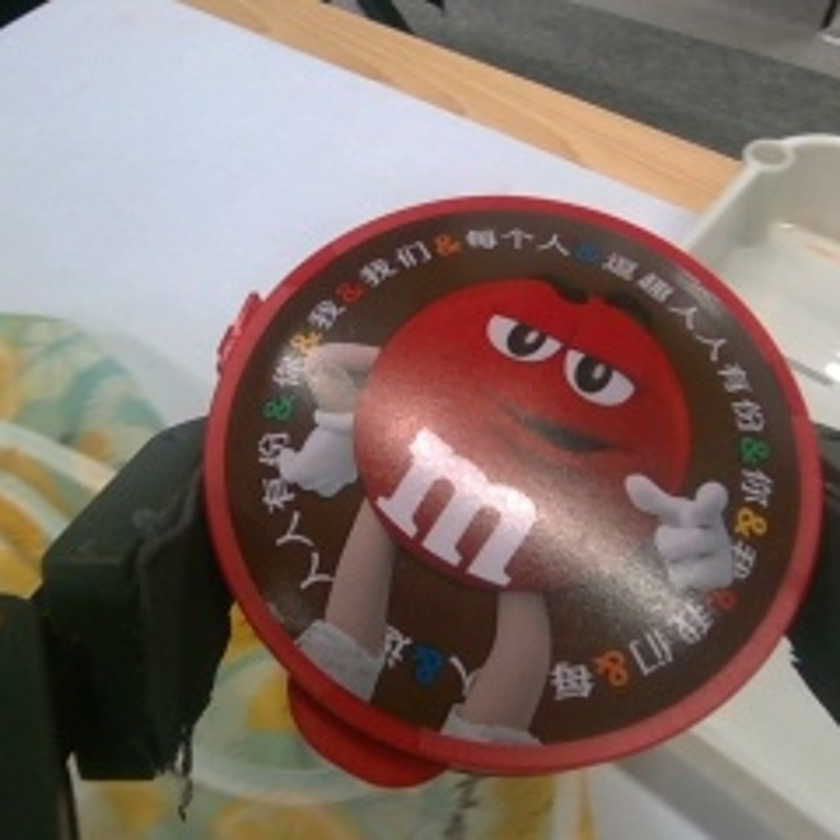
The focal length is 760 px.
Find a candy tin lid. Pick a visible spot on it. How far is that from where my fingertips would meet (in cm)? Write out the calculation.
Where the fingertips would meet: at (489, 463), depth ≈ 11.2 cm
Candy tin lid: at (516, 484), depth ≈ 8.0 cm
Forward = object depth - fingertip depth = 8.0 - 11.2 = -3.2 cm
Right of the fingertips ≈ 0.0 cm
Down from the fingertips ≈ 0.0 cm
Straight-line distance = √(forward² + right² + down²) = √((-3.2)² + 0.0² + 0.0²) = 3.2 cm
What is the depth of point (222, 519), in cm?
7.8
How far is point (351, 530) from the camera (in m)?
0.08
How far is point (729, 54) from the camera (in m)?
1.39
